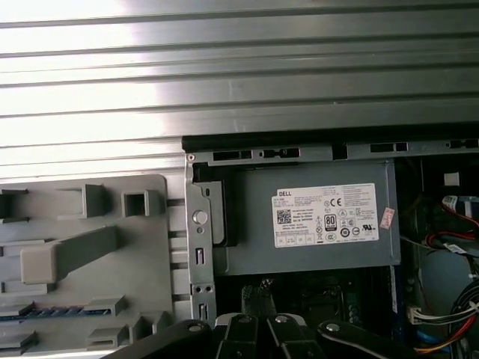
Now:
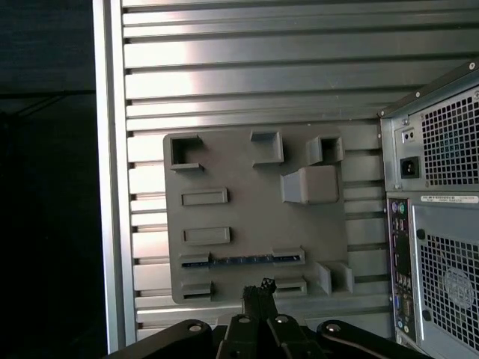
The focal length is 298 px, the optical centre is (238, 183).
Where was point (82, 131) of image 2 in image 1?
hidden
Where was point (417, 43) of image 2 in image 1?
[249, 90]
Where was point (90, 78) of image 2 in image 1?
hidden
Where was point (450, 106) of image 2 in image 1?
hidden
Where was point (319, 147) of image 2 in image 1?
[124, 203]
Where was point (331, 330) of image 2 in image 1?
on the gripper
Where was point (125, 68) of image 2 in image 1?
out of view
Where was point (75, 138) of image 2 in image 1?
hidden
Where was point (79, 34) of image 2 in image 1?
hidden
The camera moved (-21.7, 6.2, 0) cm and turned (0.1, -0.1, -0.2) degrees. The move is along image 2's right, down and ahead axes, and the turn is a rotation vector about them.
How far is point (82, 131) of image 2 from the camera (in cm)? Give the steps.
Same point in image 1: hidden, so can't triangulate
Depth ≈ 115.5 cm
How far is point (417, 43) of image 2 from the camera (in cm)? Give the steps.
Same point in image 1: (249, 90)
Lens distortion: small
Corrected for the turn = (249, 90) rotated by (-0.1, 0.1, 0.2) degrees = (250, 91)
Disparity in x = 250 - 417 = -167 px
Pixels from centre = 250 - 238 = 12 px
Depth = (focal length × move right - pixels from centre × move ahead) / disparity = (298 × (-21.7) - 12 × 0) / (-167) = (-6466.6 - 0) / (-167) = -6466.6 / (-167) = 38.7 cm
